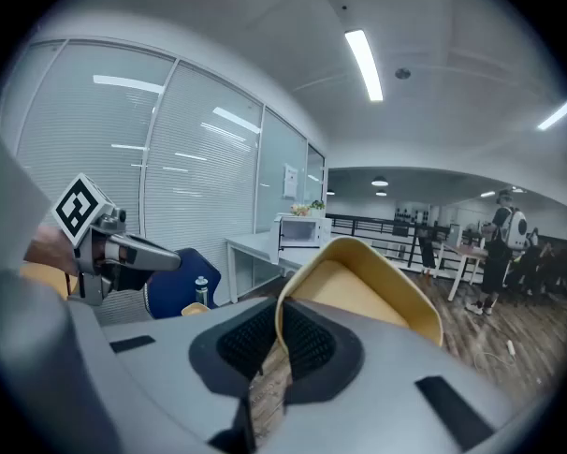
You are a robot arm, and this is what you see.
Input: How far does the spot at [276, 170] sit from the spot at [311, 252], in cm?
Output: 125.3 cm
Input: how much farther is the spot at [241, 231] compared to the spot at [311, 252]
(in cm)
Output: 46.6 cm
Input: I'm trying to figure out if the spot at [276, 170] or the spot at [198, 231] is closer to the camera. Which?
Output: the spot at [198, 231]
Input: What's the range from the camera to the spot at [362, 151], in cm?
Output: 267.3 cm
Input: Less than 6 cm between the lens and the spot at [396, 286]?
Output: no
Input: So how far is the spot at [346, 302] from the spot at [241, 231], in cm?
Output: 147.5 cm
